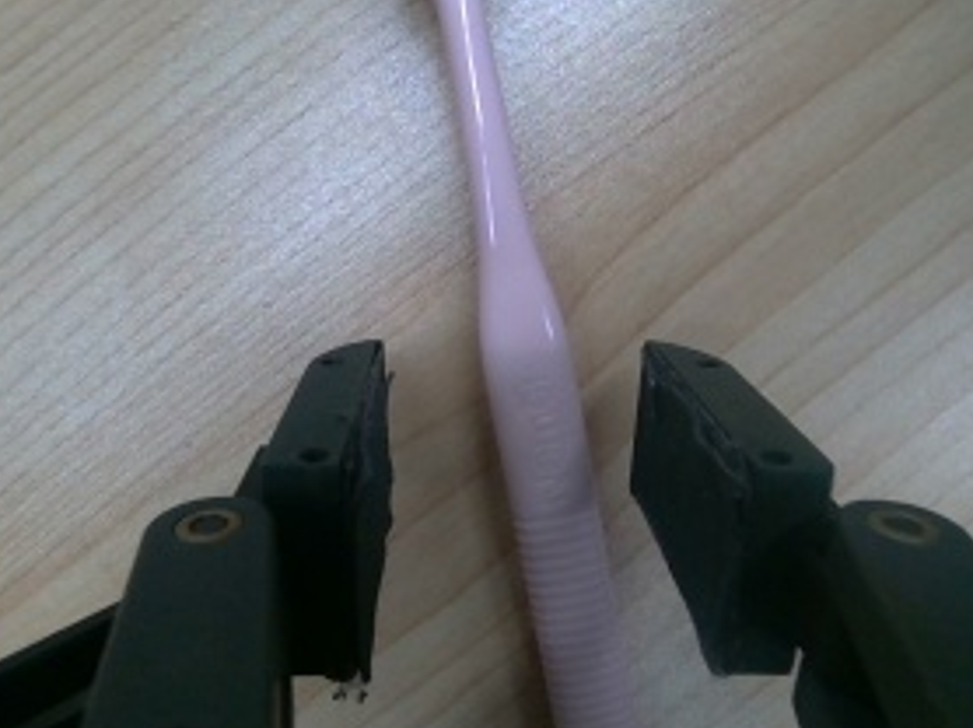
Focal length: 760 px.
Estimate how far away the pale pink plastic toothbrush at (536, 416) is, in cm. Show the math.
Real span ~ 1.3 cm
Opposite edges: (494, 424), (580, 408)
Span in the image = sqrt((580 - 494)**2 + (424 - 408)**2) = 87 px
Depth = focal length * real span / span in the image = 760 * 1.3 / 87 = 11.4 cm
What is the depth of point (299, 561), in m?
0.076
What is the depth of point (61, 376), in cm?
11.5
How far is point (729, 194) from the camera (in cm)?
11.4
